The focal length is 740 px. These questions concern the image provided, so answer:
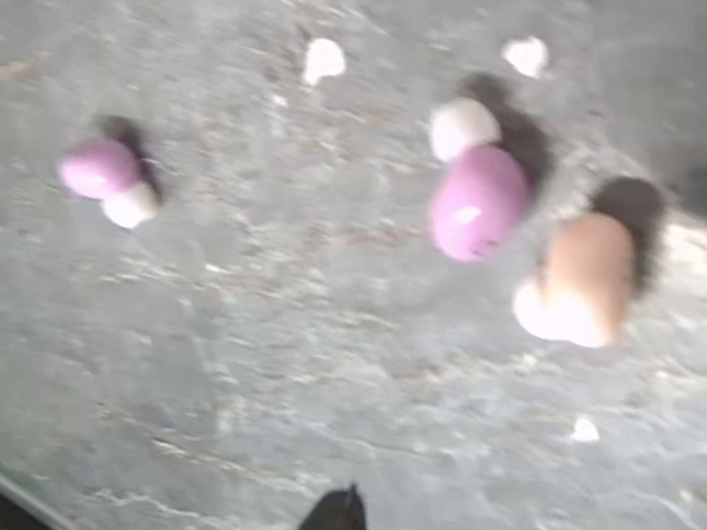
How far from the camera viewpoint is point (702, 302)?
0.393 feet

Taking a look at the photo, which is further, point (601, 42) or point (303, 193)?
point (303, 193)

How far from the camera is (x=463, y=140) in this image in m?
0.131

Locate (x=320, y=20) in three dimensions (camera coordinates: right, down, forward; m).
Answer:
(-0.007, -0.049, 0.157)

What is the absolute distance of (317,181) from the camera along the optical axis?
17.8cm

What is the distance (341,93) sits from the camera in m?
0.161

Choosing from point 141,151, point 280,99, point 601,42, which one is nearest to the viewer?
point 601,42

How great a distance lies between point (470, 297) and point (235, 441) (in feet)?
0.377

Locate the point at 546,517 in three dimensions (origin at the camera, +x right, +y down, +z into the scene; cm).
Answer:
(4.3, 5.1, 16.9)

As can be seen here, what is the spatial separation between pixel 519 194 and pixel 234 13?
0.084m

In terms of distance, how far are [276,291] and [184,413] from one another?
0.076 meters

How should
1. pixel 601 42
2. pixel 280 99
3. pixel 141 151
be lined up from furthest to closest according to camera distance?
1. pixel 141 151
2. pixel 280 99
3. pixel 601 42

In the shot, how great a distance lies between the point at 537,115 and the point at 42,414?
0.273 meters

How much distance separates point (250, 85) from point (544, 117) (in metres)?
0.080

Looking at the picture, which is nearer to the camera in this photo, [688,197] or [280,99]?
[688,197]

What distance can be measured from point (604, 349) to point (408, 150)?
5.4 centimetres

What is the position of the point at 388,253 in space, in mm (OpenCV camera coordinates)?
(9, -3, 171)

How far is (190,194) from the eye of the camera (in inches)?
8.48

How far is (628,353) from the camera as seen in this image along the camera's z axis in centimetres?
13.5

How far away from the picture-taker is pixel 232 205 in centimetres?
20.4

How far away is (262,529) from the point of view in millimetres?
259

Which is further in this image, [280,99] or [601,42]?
[280,99]

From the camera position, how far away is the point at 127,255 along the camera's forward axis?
252 millimetres
